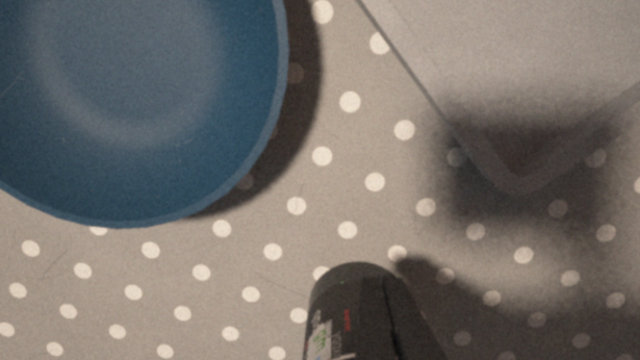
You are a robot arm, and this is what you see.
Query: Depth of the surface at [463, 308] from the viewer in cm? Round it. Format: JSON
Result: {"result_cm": 18}
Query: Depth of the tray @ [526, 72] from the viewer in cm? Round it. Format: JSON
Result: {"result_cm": 15}
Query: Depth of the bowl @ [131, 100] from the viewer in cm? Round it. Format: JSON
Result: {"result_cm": 16}
